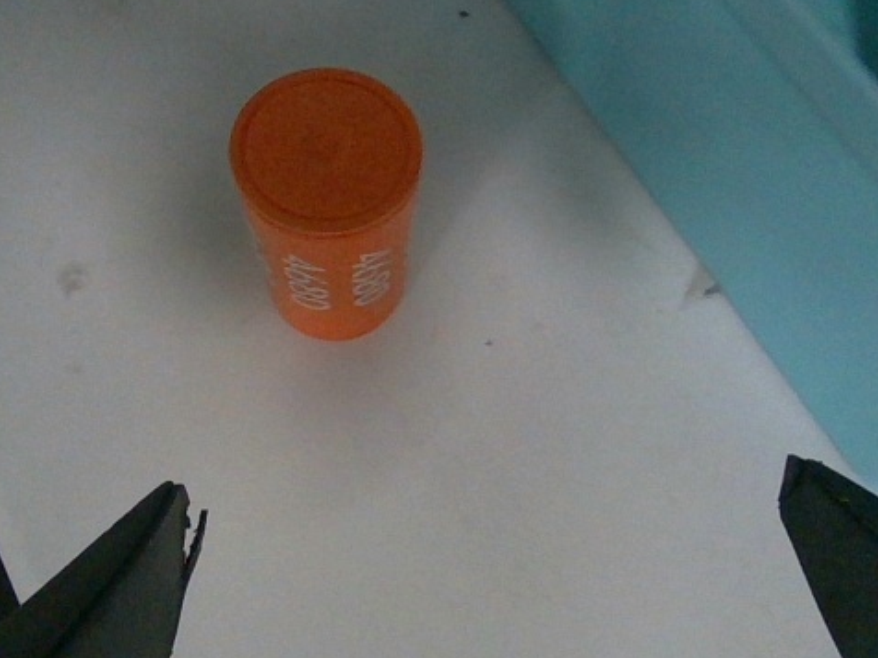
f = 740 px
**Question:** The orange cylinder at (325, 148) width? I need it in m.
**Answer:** 0.041

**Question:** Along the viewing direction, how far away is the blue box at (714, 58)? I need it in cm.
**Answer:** 19.3

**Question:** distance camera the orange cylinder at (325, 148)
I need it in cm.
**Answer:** 16.8

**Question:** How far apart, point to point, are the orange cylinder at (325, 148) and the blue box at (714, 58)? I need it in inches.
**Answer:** 4.3

